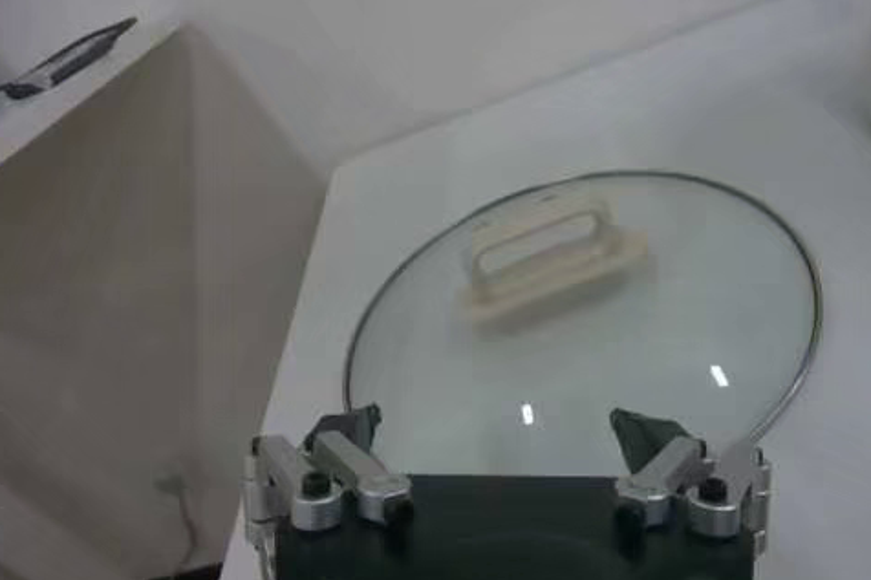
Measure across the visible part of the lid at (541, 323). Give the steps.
Physical size ≈ 28.1 cm
Edges: (359, 323), (818, 323)
Apparent size = 818 − 359 = 459 px
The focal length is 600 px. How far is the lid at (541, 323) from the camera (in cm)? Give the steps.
Distance = focal length × physical size ÷ apparent size = 600 × 28.1 ÷ 459 = 36.7 cm
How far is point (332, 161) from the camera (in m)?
0.697
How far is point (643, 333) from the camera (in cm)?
33.0
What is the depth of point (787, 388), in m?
0.277
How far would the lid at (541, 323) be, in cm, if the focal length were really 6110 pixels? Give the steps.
Distance = focal length × physical size ÷ apparent size = 6110 × 28.1 ÷ 459 = 374.1 cm
